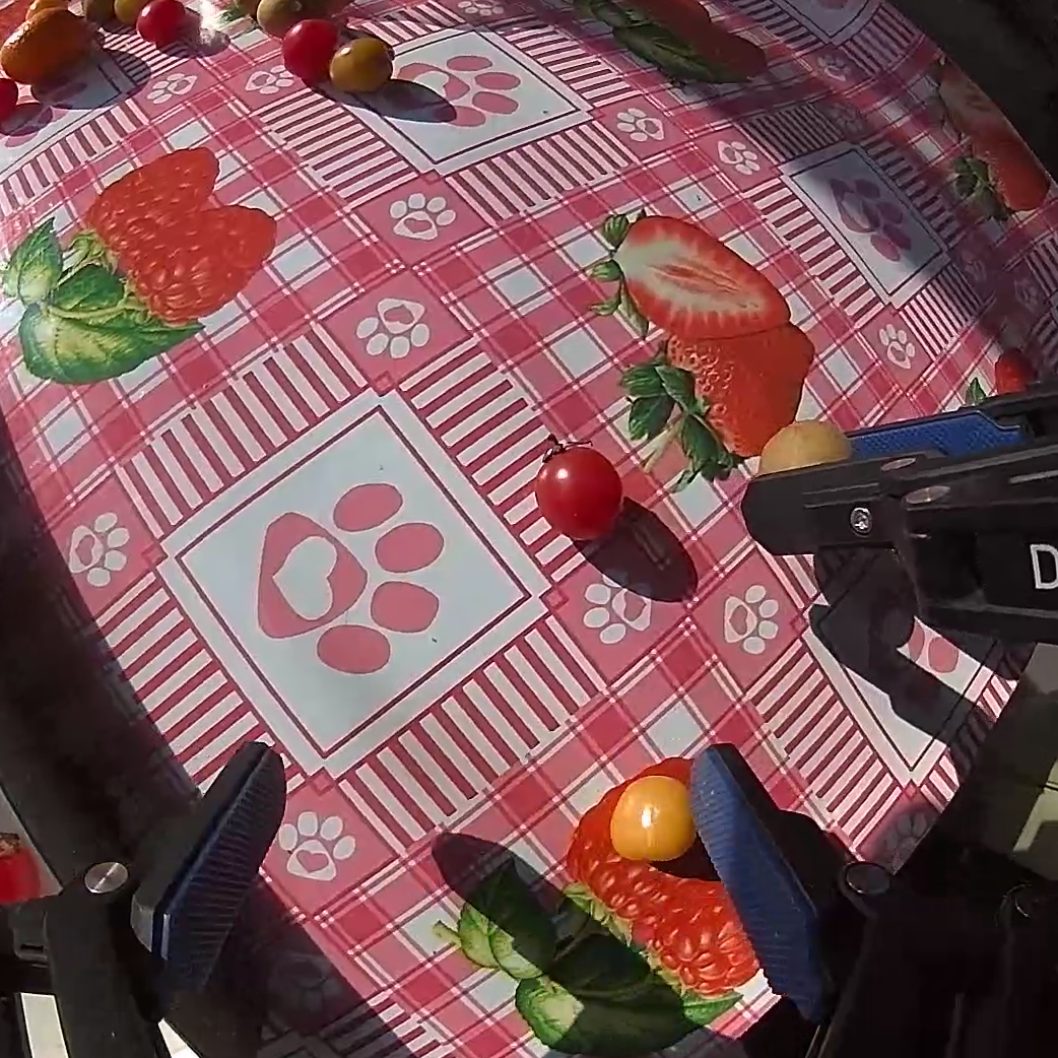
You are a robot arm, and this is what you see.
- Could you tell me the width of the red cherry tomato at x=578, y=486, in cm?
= 2.0
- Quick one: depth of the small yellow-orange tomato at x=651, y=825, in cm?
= 14.1
